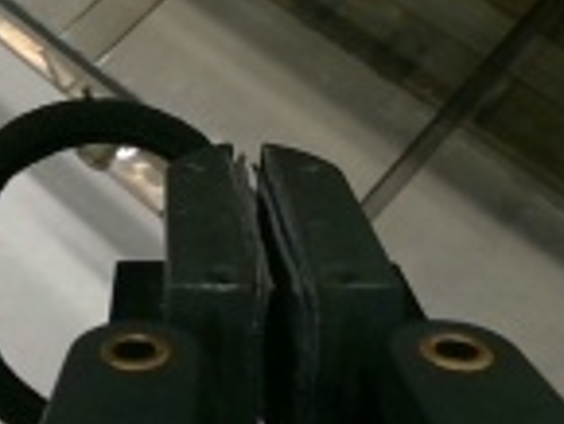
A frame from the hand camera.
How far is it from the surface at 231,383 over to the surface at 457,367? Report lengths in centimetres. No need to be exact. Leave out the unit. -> 2
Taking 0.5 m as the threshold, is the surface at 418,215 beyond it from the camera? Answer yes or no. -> no
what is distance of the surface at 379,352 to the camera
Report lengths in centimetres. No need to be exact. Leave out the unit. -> 8
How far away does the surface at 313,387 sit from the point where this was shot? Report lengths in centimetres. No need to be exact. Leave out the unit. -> 8
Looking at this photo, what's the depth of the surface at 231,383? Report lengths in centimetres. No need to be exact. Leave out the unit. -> 8
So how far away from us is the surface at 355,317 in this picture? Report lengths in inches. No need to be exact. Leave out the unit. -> 3
